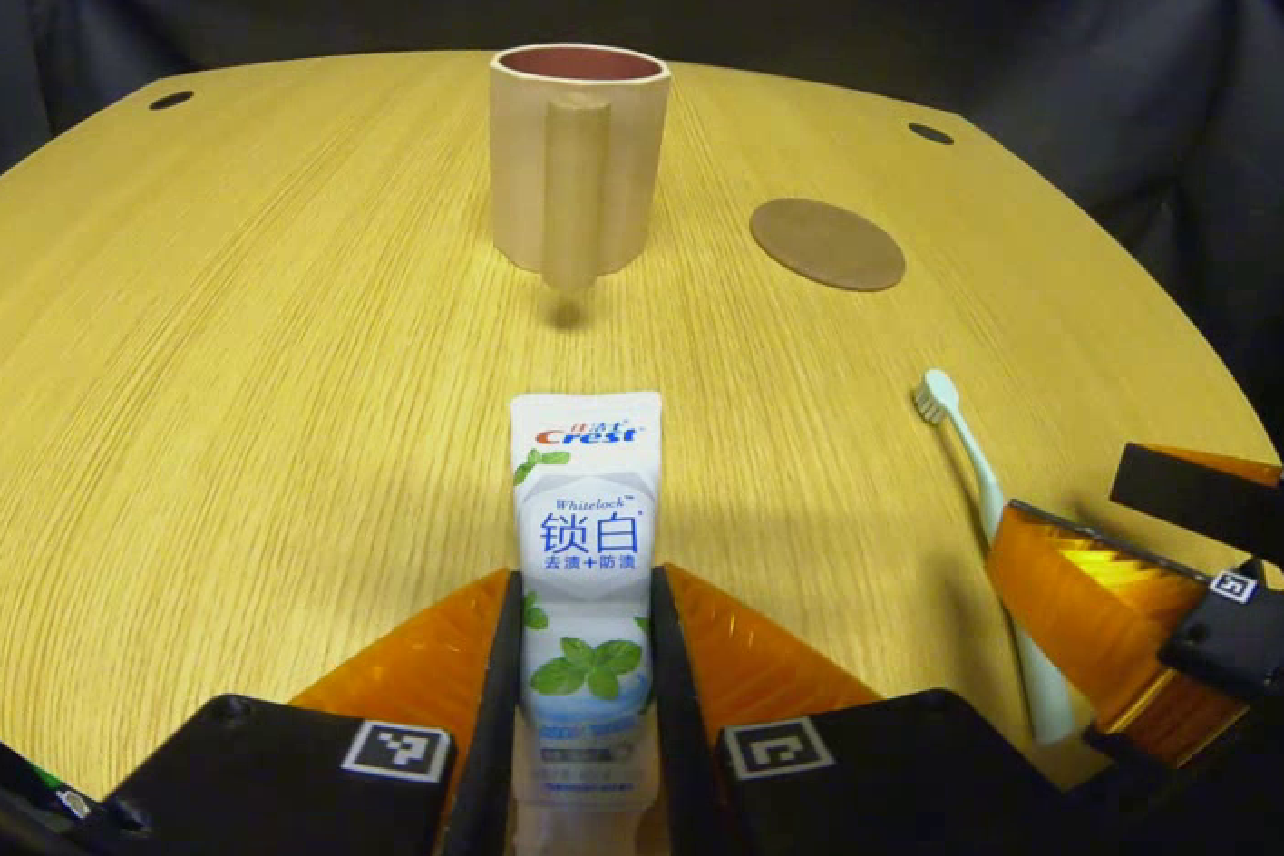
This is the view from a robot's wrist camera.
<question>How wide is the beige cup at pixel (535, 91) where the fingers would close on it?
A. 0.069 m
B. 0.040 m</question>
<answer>A</answer>
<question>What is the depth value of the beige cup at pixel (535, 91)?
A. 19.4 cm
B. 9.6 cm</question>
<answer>A</answer>
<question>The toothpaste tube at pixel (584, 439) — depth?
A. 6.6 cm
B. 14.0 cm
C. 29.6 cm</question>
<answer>B</answer>
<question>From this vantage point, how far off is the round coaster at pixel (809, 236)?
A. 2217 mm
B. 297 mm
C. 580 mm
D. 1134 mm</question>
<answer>B</answer>
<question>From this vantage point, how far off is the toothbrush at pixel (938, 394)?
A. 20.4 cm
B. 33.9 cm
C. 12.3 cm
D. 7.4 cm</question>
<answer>A</answer>
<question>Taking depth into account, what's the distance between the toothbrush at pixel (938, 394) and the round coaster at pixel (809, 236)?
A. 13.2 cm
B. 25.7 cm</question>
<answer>A</answer>
